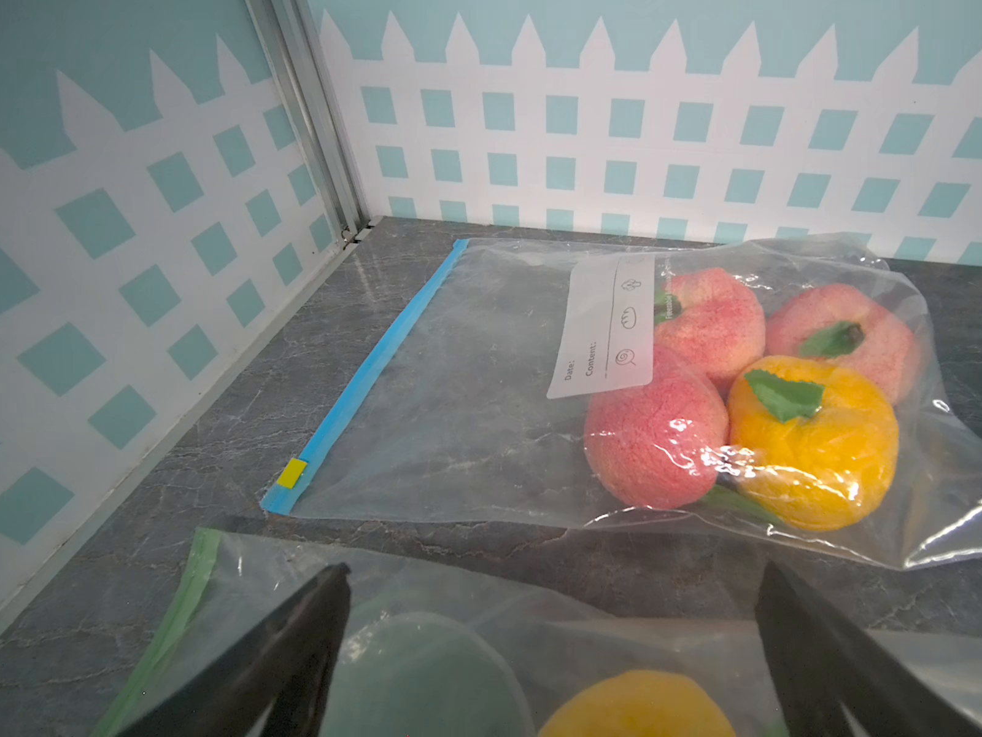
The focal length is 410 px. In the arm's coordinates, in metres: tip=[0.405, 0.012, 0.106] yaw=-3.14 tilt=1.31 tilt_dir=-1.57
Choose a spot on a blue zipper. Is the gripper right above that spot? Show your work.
Blue zipper: at (366, 378)
Going straight down, the gripper lands at: (554, 693)
Error right in the image ≈ -0.120 m
Error up in the image ≈ 0.152 m
Image right, in the arm's axes = (cos(yaw), sin(yaw)) = (cos(-3.14), sin(-3.14)) = (-1.000, -0.002)
Image up, in the arm's axes = (-sin(yaw), cos(yaw)) = (0.002, -1.000)
Move = error right × image right + error up × image up = -0.120 × (-1.000, -0.002) + 0.152 × (0.002, -1.000) = (0.120, -0.152) m
Target = tip + move = (0.405, 0.012) + (0.120, -0.152) = (0.525, -0.140) m
Distance to move = √(0.120² + (-0.152)²) = 0.194 m
Lined up (within 0.02 m)? 0.194 ≥ 0.02, so no
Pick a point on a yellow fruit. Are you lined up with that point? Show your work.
Yellow fruit: at (633, 707)
Going straight down, the gripper lands at: (554, 693)
Error right in the image ≈ 0.024 m
Error up in the image ≈ -0.012 m
Image right, in the arm's axes = (cos(yaw), sin(yaw)) = (cos(-3.14), sin(-3.14)) = (-1.000, -0.002)
Image up, in the arm's axes = (-sin(yaw), cos(yaw)) = (0.002, -1.000)
Move = error right × image right + error up × image up = 0.024 × (-1.000, -0.002) + (-0.012) × (0.002, -1.000) = (-0.024, 0.012) m
Target = tip + move = (0.405, 0.012) + (-0.024, 0.012) = (0.381, 0.024) m
Distance to move = √((-0.024)² + 0.012²) = 0.027 m
Lined up (within 0.02 m)? 0.027 ≥ 0.02, so no
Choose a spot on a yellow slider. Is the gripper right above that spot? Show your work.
Yellow slider: at (292, 474)
Going straight down, the gripper lands at: (554, 693)
Error right in the image ≈ -0.137 m
Error up in the image ≈ 0.085 m
Image right, in the arm's axes = (cos(yaw), sin(yaw)) = (cos(-3.14), sin(-3.14)) = (-1.000, -0.002)
Image up, in the arm's axes = (-sin(yaw), cos(yaw)) = (0.002, -1.000)
Move = error right × image right + error up × image up = -0.137 × (-1.000, -0.002) + 0.085 × (0.002, -1.000) = (0.137, -0.085) m
Target = tip + move = (0.405, 0.012) + (0.137, -0.085) = (0.542, -0.073) m
Distance to move = √(0.137² + (-0.085)²) = 0.161 m
Lined up (within 0.02 m)? 0.161 ≥ 0.02, so no
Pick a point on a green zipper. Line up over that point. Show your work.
Green zipper: at (173, 625)
Going straight down, the gripper lands at: (554, 693)
Error right in the image ≈ -0.161 m
Error up in the image ≈ 0.021 m
Image right, in the arm's axes = (cos(yaw), sin(yaw)) = (cos(-3.14), sin(-3.14)) = (-1.000, -0.002)
Image up, in the arm's axes = (-sin(yaw), cos(yaw)) = (0.002, -1.000)
Move = error right × image right + error up × image up = -0.161 × (-1.000, -0.002) + 0.021 × (0.002, -1.000) = (0.161, -0.021) m
Target = tip + move = (0.405, 0.012) + (0.161, -0.021) = (0.566, -0.009) m
Distance to move = √(0.161² + (-0.021)²) = 0.162 m
Lined up before the move (within 0.02 m)? 0.162 ≥ 0.02, so no
